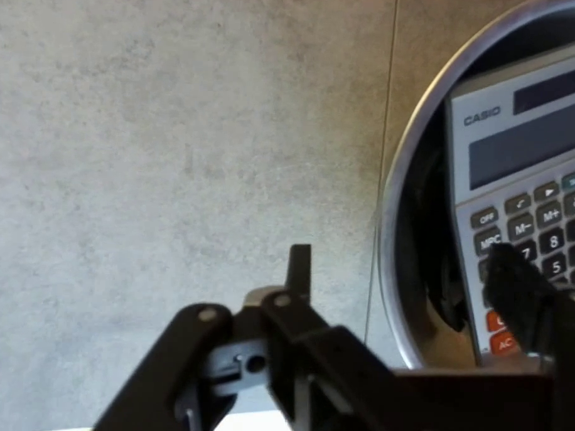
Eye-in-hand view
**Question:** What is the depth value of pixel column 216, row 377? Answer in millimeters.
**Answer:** 113 millimeters

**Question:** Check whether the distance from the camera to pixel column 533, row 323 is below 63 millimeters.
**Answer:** No

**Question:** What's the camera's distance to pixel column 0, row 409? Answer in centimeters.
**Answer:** 22.6 centimeters

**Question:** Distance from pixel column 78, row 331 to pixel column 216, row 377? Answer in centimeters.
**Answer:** 14.2 centimeters

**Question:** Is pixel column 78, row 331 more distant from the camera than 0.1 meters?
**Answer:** Yes

